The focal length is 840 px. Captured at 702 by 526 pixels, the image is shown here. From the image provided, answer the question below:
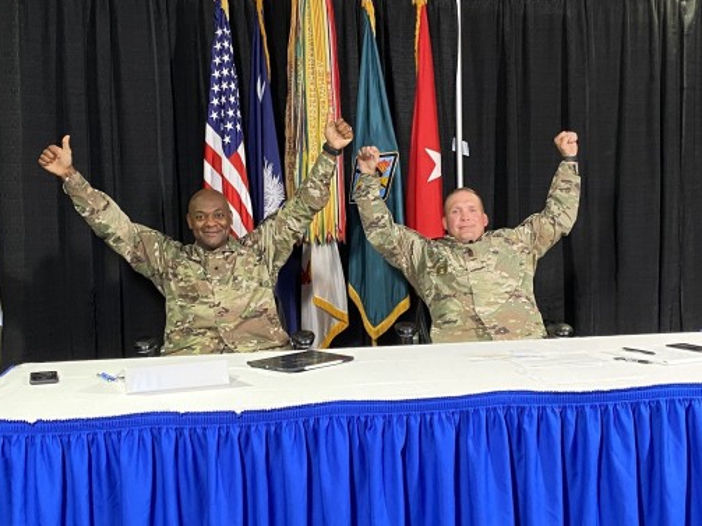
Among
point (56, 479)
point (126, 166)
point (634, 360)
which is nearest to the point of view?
point (56, 479)

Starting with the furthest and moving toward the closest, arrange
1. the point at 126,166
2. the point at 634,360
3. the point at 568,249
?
the point at 568,249 > the point at 126,166 > the point at 634,360

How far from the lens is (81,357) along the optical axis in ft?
11.8

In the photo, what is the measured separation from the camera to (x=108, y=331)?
11.9 feet

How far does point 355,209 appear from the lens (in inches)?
153

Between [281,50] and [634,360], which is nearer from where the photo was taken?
[634,360]

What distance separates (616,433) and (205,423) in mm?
909

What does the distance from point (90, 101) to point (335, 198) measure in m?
1.14

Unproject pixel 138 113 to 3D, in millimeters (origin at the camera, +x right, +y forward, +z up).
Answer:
(-915, 3634, 643)

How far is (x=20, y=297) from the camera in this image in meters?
3.48

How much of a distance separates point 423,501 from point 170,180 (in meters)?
2.27

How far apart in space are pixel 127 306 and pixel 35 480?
1952 millimetres

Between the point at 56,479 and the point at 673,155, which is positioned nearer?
the point at 56,479

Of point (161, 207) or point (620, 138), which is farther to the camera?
point (620, 138)

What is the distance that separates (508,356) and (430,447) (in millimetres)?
549

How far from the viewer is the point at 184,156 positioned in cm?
377

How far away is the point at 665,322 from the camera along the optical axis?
14.9ft

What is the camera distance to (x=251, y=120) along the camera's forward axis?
3.77m

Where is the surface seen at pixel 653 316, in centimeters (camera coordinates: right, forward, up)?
(162, 450, -28)

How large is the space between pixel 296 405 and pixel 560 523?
65 centimetres

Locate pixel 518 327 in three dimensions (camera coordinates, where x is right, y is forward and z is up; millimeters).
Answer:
(662, 3327, -254)

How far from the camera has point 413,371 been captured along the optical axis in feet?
6.99

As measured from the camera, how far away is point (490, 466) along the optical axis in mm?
1852
